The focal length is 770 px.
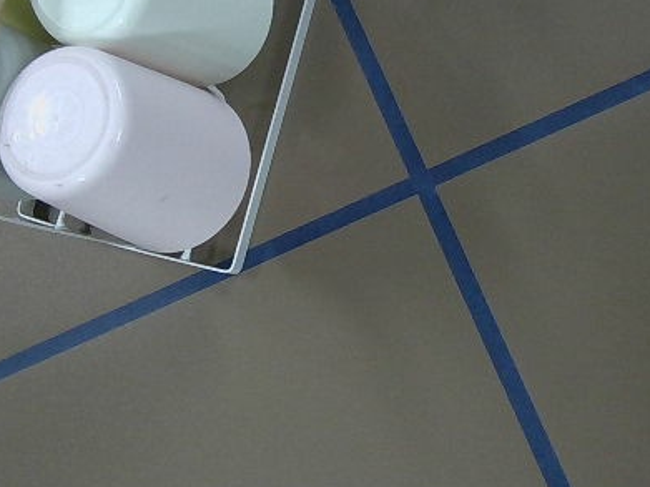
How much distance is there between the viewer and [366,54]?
0.419 metres

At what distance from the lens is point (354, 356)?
40.5cm

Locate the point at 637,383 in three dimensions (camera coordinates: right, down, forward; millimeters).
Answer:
(151, 67, 376)

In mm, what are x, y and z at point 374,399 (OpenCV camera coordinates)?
(26, 79, 401)

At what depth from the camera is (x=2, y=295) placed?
450mm

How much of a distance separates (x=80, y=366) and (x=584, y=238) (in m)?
0.278

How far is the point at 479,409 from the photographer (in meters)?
0.390

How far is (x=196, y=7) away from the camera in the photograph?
29.9 cm

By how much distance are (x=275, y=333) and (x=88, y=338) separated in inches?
4.20

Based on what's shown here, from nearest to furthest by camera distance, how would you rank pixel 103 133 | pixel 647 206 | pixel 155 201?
pixel 103 133, pixel 155 201, pixel 647 206

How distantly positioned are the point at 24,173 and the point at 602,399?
0.922 feet

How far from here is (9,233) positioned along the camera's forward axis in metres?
0.453

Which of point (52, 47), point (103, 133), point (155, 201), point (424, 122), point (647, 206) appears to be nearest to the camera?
point (103, 133)

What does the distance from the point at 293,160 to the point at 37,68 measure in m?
0.169

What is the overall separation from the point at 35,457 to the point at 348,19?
29.7 cm

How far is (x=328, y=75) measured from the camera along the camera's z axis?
42.2 cm

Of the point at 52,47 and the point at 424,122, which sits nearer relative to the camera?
the point at 52,47

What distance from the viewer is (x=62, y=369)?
0.438 metres

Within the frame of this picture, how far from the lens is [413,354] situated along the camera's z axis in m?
0.399

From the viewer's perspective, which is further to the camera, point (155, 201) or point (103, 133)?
point (155, 201)

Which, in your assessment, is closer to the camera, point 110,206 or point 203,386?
point 110,206

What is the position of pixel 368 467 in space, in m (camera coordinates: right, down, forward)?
(0.022, 0.113, 0.398)

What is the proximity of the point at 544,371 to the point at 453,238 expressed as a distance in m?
0.079
